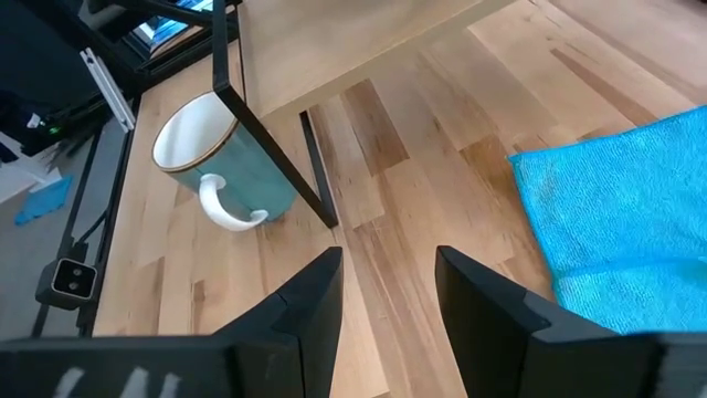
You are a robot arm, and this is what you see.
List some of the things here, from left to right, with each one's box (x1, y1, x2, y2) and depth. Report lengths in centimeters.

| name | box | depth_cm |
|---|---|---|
| blue cloth | [14, 176, 73, 226] | 246.8 |
| teal mug | [152, 92, 296, 231] | 33.2 |
| wooden shelf | [239, 0, 511, 127] | 26.5 |
| blue cloth | [509, 106, 707, 334] | 25.7 |

